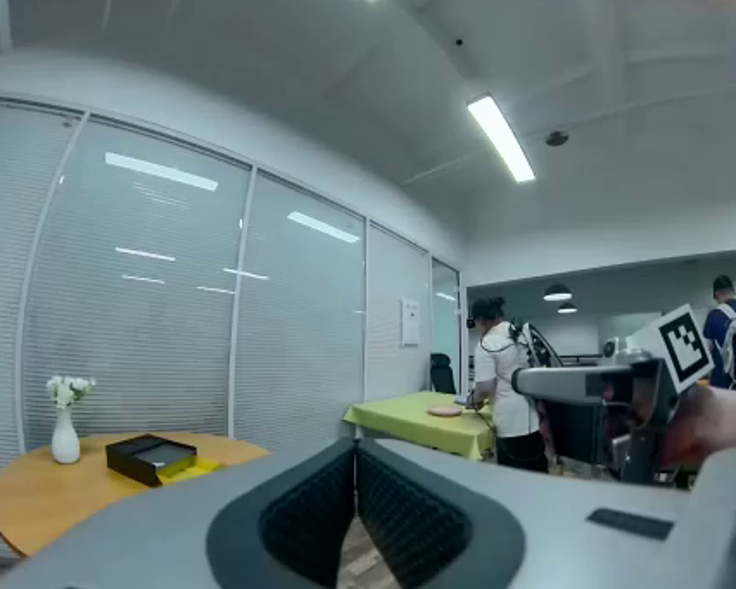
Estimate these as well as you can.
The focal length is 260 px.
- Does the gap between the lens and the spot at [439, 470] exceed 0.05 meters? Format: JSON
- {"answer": true}
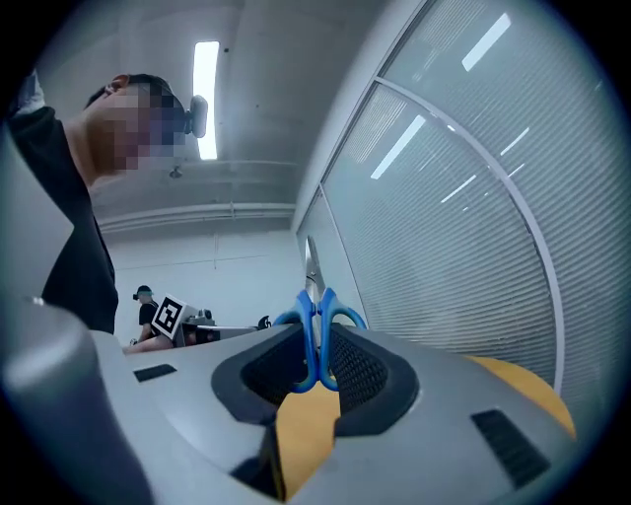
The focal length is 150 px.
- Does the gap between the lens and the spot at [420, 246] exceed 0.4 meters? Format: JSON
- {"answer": true}
